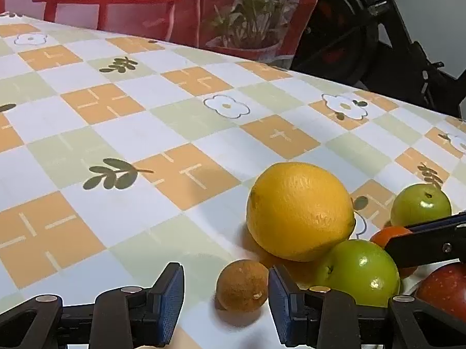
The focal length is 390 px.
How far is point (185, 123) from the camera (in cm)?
32.4
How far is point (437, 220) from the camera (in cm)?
22.3
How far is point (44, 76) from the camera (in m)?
0.336
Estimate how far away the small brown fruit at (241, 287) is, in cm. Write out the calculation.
Physical size ≈ 2.7 cm
Endpoints: (238, 314), (245, 259)
Size in pixels = √((245 − 238)² + (314 − 259)²) = 55 px
Depth = focal length × physical size / size in pixels = 390 × 2.7 / 55 = 19.1 cm
